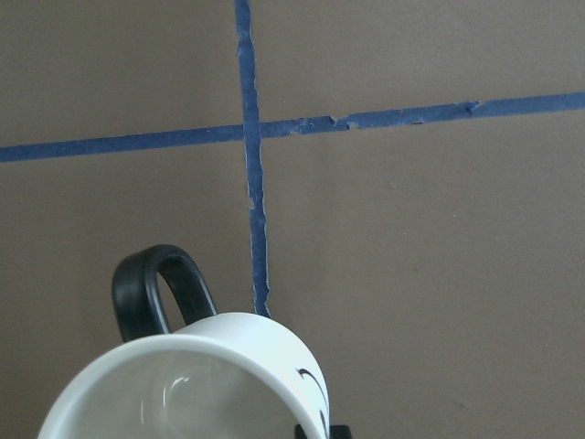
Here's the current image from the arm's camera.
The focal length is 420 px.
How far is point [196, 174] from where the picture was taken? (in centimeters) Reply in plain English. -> From the viewpoint of this photo, point [196, 174] is 25.9 cm away.
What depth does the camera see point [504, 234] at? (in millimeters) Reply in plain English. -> The camera sees point [504, 234] at a depth of 241 mm.
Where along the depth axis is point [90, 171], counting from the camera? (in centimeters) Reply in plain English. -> Along the camera's viewing axis, point [90, 171] is 26.4 cm out.
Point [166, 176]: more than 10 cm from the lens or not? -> yes
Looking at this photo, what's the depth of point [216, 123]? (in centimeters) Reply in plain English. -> From the viewpoint of this photo, point [216, 123] is 26.0 cm away.
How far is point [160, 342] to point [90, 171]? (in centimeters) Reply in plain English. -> The distance of point [160, 342] from point [90, 171] is about 18.0 cm.
